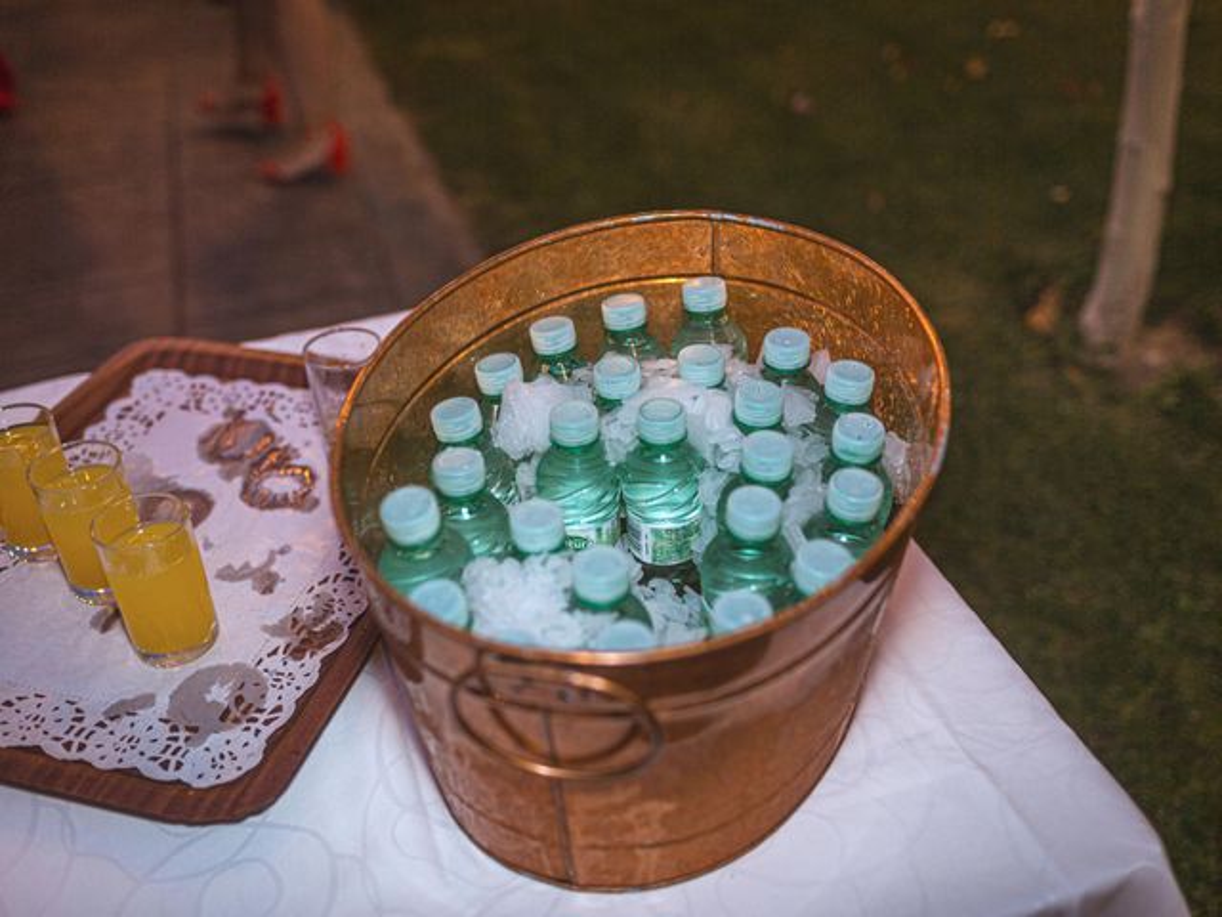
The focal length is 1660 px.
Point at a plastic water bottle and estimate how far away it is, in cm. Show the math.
Position in the image: (663, 490)
Endpoints: (659, 398), (667, 577)
Apparent size = sqrt((667 - 659)^2 + (577 - 398)^2) = 179 px
True size ≈ 11.5 cm
Distance = focal length * true size / apparent size = 1660 * 11.5 / 179 = 106.6 cm
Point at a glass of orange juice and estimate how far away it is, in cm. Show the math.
Position in the image: (157, 577)
Endpoints: (130, 497), (184, 661)
Apparent size = sqrt((184 - 130)^2 + (661 - 497)^2) = 173 px
True size ≈ 11.6 cm
Distance = focal length * true size / apparent size = 1660 * 11.6 / 173 = 111.3 cm
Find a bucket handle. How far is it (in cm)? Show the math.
Position in the image: (560, 681)
Endpoints: (449, 696), (661, 746)
Apparent size = sqrt((661 - 449)^2 + (746 - 696)^2) = 218 px
True size ≈ 11.5 cm
Distance = focal length * true size / apparent size = 1660 * 11.5 / 218 = 87.6 cm
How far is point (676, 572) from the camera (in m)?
1.07
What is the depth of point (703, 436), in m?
1.08
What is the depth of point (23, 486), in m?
1.23
